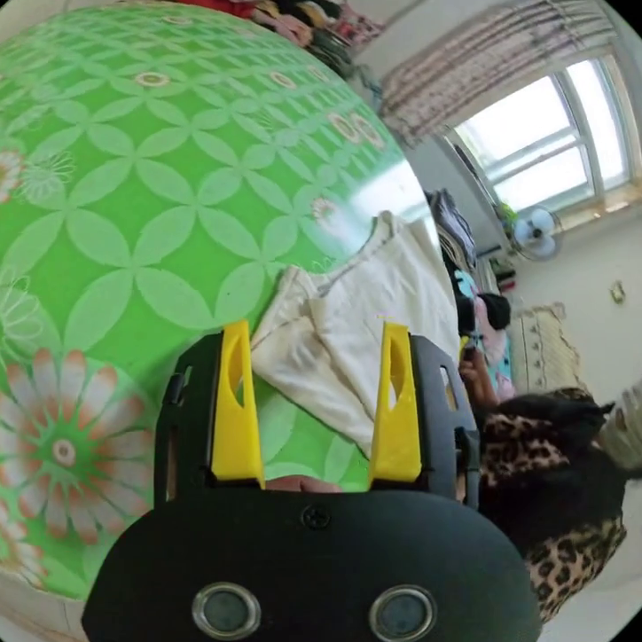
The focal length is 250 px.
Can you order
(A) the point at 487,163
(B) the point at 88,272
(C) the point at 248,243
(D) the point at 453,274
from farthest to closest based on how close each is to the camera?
(A) the point at 487,163, (D) the point at 453,274, (C) the point at 248,243, (B) the point at 88,272

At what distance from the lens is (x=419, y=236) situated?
0.401m

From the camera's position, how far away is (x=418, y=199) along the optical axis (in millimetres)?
565

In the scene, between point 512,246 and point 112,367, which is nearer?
point 112,367

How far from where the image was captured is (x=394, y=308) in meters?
0.300

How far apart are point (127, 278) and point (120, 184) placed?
87 millimetres

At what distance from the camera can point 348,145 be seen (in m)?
0.406

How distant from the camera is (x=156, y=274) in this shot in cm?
15.3

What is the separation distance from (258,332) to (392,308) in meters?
0.175

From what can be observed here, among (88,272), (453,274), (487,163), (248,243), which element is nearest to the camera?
(88,272)

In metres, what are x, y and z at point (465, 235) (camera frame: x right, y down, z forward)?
(0.856, -0.501, 1.277)

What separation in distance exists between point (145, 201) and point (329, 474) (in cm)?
28.6

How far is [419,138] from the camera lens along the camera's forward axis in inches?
63.09

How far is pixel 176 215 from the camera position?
0.171 meters

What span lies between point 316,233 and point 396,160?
0.485 metres

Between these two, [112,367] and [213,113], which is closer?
[112,367]

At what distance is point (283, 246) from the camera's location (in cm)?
23.6

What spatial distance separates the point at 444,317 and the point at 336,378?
0.241m

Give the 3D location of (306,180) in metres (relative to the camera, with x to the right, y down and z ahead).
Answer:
(-0.017, -0.181, 0.291)

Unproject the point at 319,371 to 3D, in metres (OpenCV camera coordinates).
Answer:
(-0.001, 0.044, 0.218)

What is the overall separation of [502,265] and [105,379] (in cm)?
363.7

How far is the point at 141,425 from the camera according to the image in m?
0.124

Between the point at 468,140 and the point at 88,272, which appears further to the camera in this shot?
the point at 468,140
